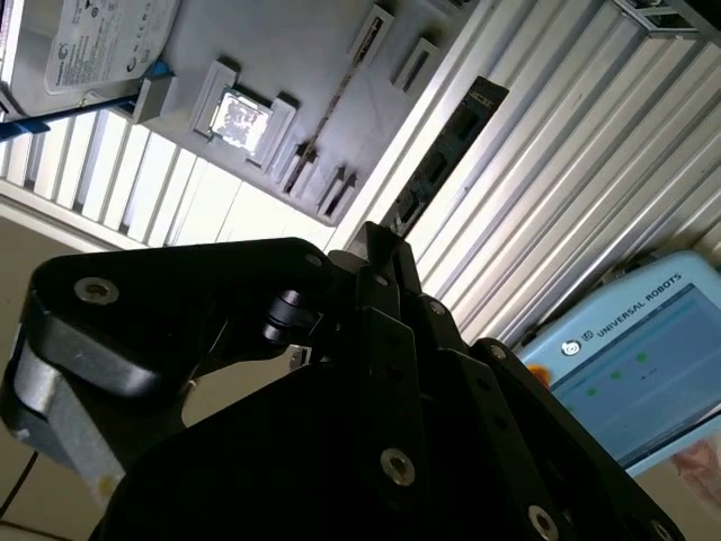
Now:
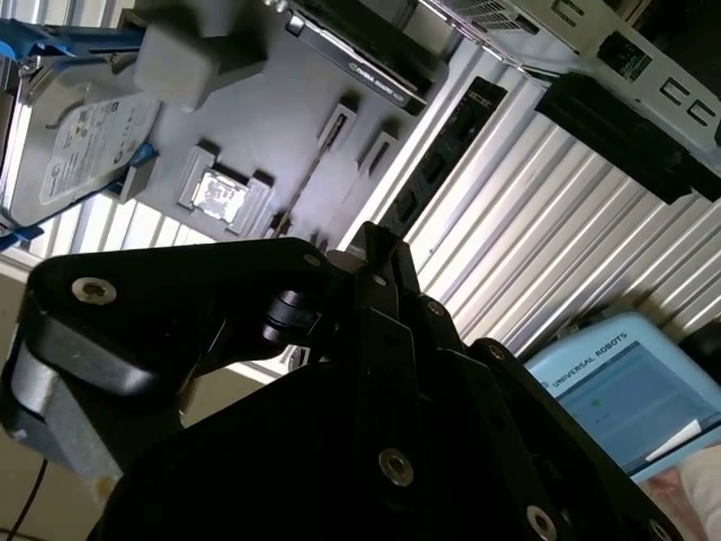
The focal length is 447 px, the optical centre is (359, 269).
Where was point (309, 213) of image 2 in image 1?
[336, 142]
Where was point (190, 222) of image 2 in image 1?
[208, 153]
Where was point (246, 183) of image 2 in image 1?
[269, 105]
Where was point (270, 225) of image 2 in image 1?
[296, 154]
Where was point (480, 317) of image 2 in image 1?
[515, 266]
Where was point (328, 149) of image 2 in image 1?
[360, 61]
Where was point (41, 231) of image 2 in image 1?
[47, 128]
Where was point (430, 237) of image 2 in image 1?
[465, 174]
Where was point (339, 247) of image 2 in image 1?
[369, 181]
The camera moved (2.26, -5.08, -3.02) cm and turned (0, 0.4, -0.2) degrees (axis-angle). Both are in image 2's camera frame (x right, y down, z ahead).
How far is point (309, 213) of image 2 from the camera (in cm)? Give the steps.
In image 1: (336, 142)
Lens distortion: small
Corrected for the turn = (336, 142) rotated by (0, -0.4, 0.2) degrees = (333, 142)
Disparity in y = 142 − 213 = -71 px
Pixels from centre = 142 − 269 = -127 px
Depth = (focal length × move down − pixels from centre × move ahead) / disparity = (447 × (-5.08) − (-127) × (-3.02)) / (-71) = (-2270.76 − 383.54) / (-71) = -2654.3 / (-71) = 37.4 cm
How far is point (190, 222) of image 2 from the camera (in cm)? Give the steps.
In image 1: (208, 153)
Lens distortion: small
Corrected for the turn = (208, 153) rotated by (0, -0.4, 0.2) degrees = (205, 152)
Disparity in y = 152 − 222 = -70 px
Pixels from centre = 152 − 269 = -117 px
Depth = (focal length × move down − pixels from centre × move ahead) / disparity = (447 × (-5.08) − (-117) × (-3.02)) / (-70) = (-2270.76 − 353.34) / (-70) = -2624.1 / (-70) = 37.5 cm
